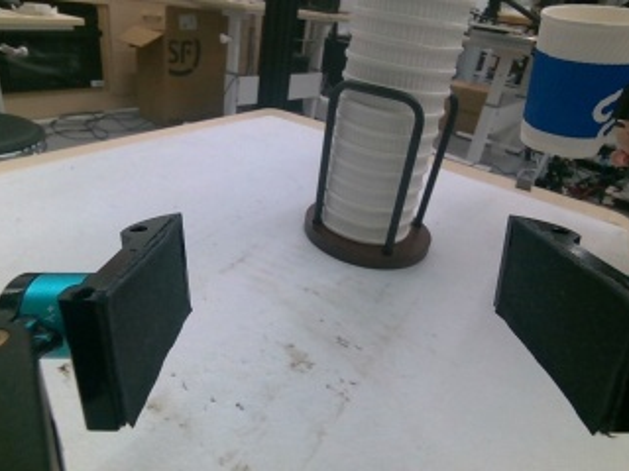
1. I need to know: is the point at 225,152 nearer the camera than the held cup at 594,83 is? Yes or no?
no
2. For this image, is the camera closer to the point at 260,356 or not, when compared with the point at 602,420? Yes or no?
no
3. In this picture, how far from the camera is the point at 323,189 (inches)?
13.4
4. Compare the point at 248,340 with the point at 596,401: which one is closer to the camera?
point at 596,401
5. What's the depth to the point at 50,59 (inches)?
89.1
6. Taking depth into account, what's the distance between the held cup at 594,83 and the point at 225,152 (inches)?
14.3
